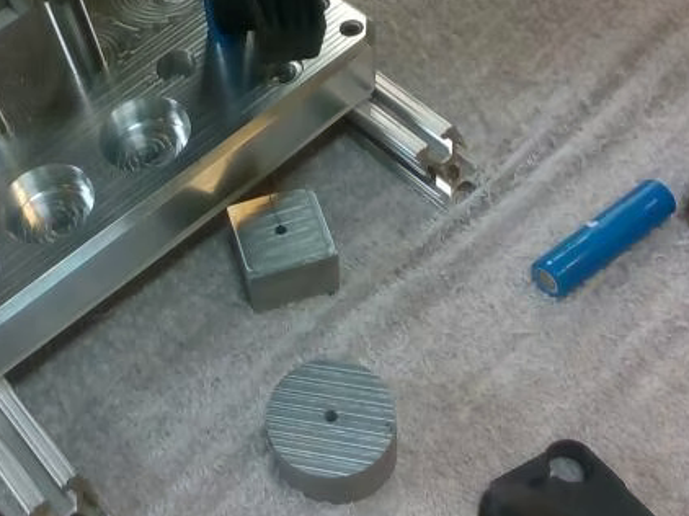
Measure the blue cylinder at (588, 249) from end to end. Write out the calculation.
True size ≈ 6.8 cm
Endpoints: (538, 287), (668, 191)
Apparent size = √((668 - 538)² + (287 - 191)²) = 162 px
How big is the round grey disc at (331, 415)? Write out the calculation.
True size ≈ 5.3 cm
Endpoints: (331, 363), (331, 502)
Apparent size = 502 - 363 = 139 px
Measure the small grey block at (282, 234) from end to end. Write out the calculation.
True size ≈ 4.7 cm
Endpoints: (272, 194), (298, 299)
Apparent size = √((298 - 272)² + (299 - 194)²) = 108 px
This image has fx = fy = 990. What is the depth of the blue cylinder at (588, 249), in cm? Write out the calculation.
Distance = focal length · true size / apparent size = 990 · 6.8 / 162 = 41.6 cm
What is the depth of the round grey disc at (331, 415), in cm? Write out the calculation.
Distance = focal length · true size / apparent size = 990 · 5.3 / 139 = 37.7 cm
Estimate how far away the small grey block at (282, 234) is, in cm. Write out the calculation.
Distance = focal length · true size / apparent size = 990 · 4.7 / 108 = 43.1 cm
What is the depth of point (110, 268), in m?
0.42
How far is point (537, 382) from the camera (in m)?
0.40
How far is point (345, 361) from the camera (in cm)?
42.1
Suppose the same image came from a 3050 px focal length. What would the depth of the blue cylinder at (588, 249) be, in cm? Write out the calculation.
Distance = focal length · true size / apparent size = 3050 · 6.8 / 162 = 128.0 cm
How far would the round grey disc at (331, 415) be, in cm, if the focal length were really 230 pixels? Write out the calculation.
Distance = focal length · true size / apparent size = 230 · 5.3 / 139 = 8.8 cm
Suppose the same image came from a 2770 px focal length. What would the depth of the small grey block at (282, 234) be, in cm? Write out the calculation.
Distance = focal length · true size / apparent size = 2770 · 4.7 / 108 = 120.5 cm
